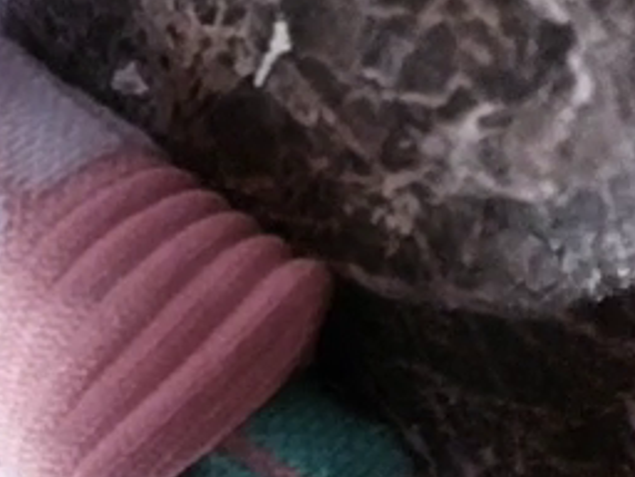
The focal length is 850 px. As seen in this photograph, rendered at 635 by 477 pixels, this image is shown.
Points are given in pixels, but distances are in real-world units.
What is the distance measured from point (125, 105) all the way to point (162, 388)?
3.9 centimetres

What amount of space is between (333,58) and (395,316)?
0.93 inches

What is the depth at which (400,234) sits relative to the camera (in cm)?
6.9

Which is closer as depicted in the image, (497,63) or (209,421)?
(497,63)

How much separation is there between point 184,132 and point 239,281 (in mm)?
21

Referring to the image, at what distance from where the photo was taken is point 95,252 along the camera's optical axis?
0.077 meters

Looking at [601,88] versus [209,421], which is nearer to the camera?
[601,88]

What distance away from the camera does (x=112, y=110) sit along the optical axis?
0.332ft

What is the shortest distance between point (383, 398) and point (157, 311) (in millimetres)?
24

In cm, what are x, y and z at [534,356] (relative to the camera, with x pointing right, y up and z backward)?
(1.6, -0.9, -6.2)

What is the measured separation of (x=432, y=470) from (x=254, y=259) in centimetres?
2.7

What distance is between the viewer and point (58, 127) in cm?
8.7

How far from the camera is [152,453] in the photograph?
71 mm

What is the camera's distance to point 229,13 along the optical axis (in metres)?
0.072

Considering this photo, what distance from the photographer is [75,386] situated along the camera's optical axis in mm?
72

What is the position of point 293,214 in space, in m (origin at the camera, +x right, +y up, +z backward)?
(-0.002, 0.002, -0.080)

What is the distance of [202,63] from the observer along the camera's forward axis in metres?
0.080

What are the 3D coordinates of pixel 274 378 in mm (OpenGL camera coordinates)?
(-4, -13, -77)

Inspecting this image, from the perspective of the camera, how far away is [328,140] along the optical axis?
7.0 centimetres
